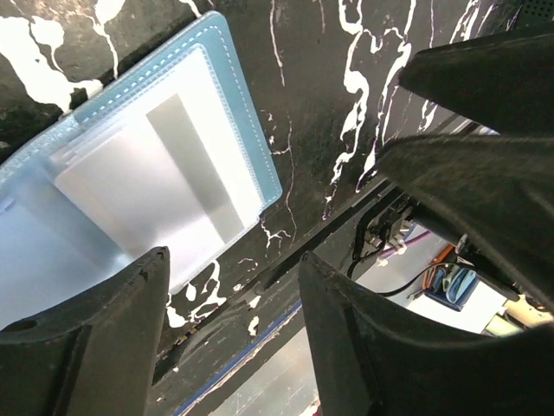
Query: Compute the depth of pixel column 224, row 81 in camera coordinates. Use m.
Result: 0.139 m
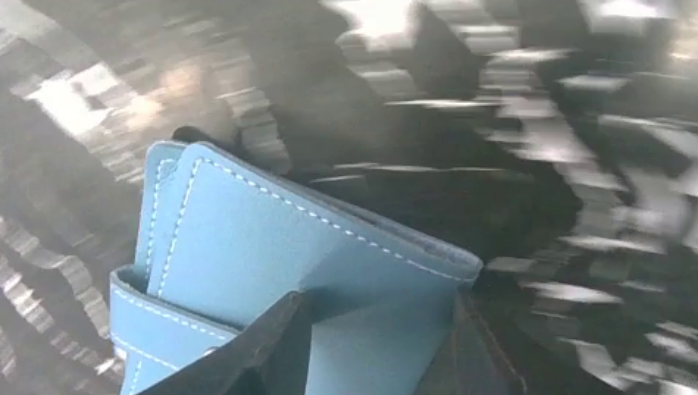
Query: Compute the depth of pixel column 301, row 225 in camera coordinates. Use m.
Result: 0.137 m
